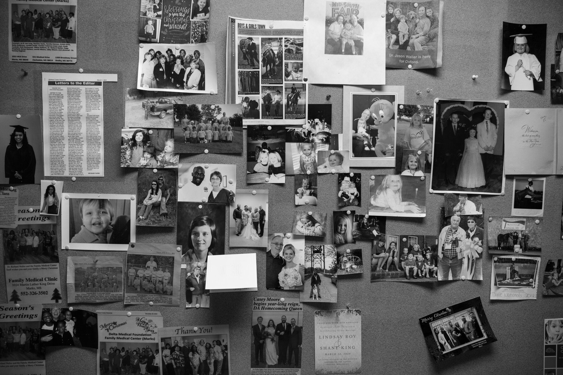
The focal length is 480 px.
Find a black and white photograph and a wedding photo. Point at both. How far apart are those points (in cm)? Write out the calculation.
Black and white photograph: pixel (468, 147), depth ≈ 129.8 cm
Wedding photo: pixel (249, 219), depth ≈ 128.6 cm
Difference in the image plane ≈ 61.9 cm
Depth difference = 129.8 − 128.6 = 1.2 cm
Distance = √(difference in the image plane² + depth difference²) = √(61.9² + 1.2²) = 61.9 cm
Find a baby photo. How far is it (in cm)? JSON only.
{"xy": [98, 221], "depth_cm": 128.6}
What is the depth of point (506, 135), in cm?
130.1
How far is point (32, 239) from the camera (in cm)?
128.4
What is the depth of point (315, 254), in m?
1.302
